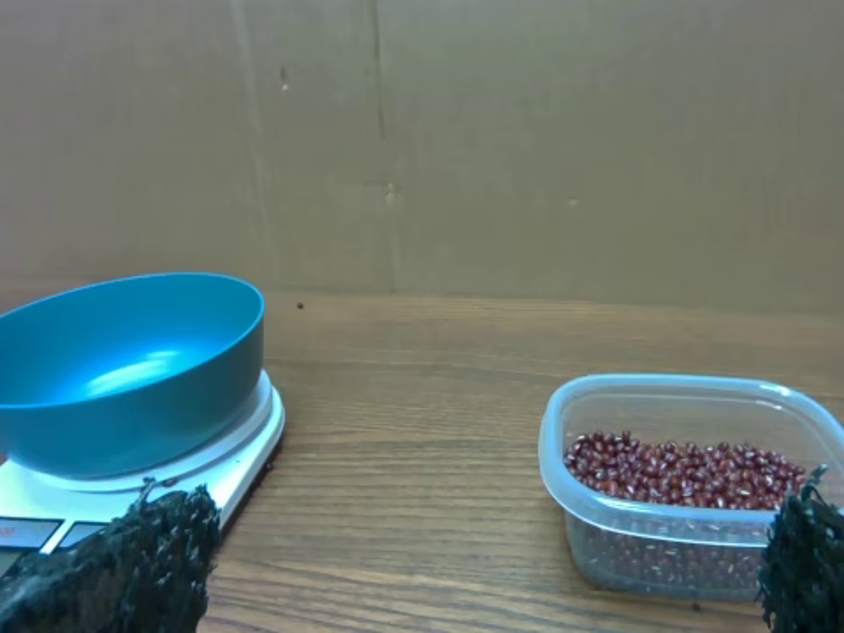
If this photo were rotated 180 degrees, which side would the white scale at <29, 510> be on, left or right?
right
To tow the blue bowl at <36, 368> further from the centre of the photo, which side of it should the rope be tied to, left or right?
left
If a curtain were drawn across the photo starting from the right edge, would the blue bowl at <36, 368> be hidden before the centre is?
no
